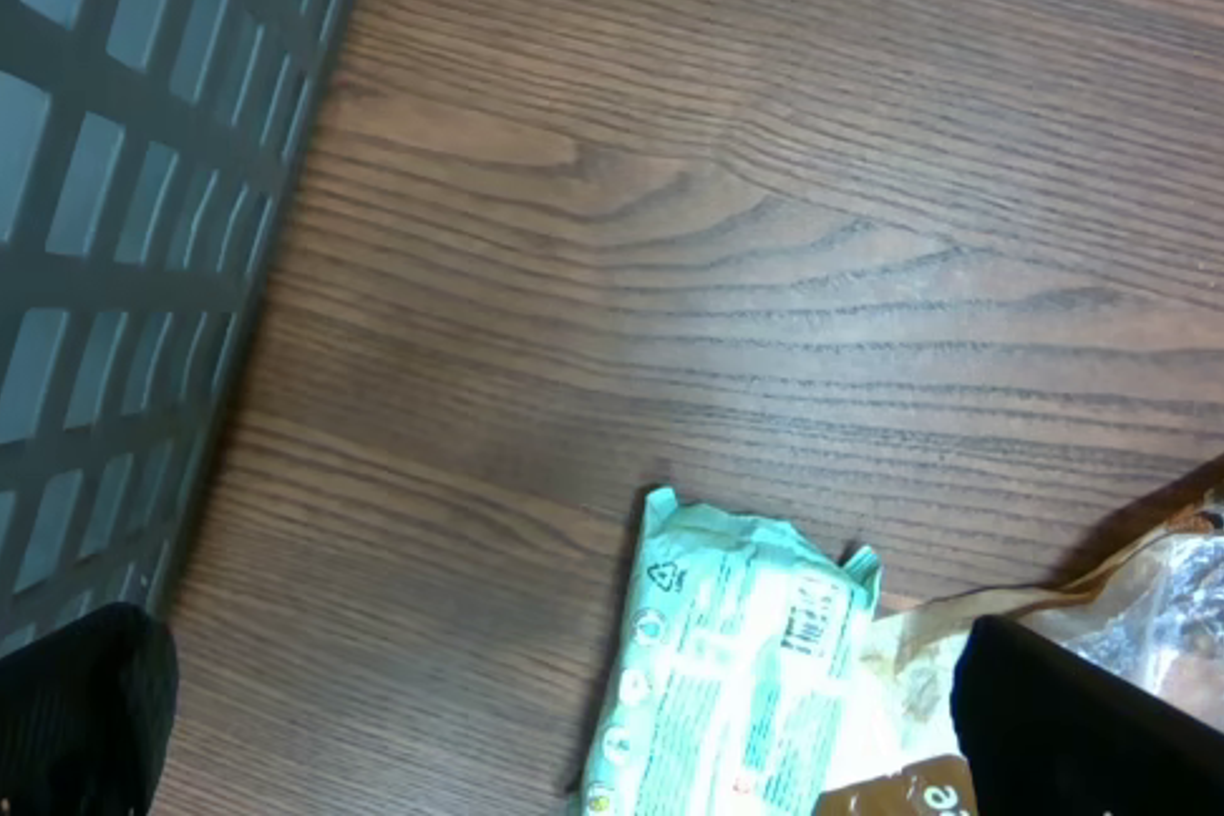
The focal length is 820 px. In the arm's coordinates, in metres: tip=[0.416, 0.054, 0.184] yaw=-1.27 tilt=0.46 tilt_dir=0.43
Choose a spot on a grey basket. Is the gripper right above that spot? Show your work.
Grey basket: at (36, 74)
Going straight down, the gripper lands at: (583, 463)
Gap right in the picture ≈ -0.084 m
Gap up in the picture ≈ 0.080 m
Picture right, in the arm's axes = (cos(yaw), sin(yaw)) = (cos(-1.27), sin(-1.27)) = (0.296, -0.955)
Picture up, in the arm's axes = (-sin(yaw), cos(yaw)) = (0.955, 0.296)
Move = gap right · picture right + gap up · picture up = -0.084 · (0.296, -0.955) + 0.080 · (0.955, 0.296) = (0.052, 0.104) m
Target = tip + move = (0.416, 0.054) + (0.052, 0.104) = (0.468, 0.158) m
Distance to move = √(0.052² + 0.104²) = 0.116 m
Lined up (within 0.02 m)? 0.116 ≥ 0.02, so no
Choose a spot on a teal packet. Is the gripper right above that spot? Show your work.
Teal packet: at (746, 615)
Going straight down, the gripper lands at: (583, 463)
Gap right in the picture ≈ 0.052 m
Gap up in the picture ≈ -0.045 m
Picture right, in the arm's axes = (cos(yaw), sin(yaw)) = (cos(-1.27), sin(-1.27)) = (0.296, -0.955)
Picture up, in the arm's axes = (-sin(yaw), cos(yaw)) = (0.955, 0.296)
Move = gap right · picture right + gap up · picture up = 0.052 · (0.296, -0.955) + (-0.045) · (0.955, 0.296) = (-0.028, -0.063) m
Target = tip + move = (0.416, 0.054) + (-0.028, -0.063) = (0.388, -0.009) m
Distance to move = √((-0.028)² + (-0.063)²) = 0.069 m
Lined up (within 0.02 m)? 0.069 ≥ 0.02, so no
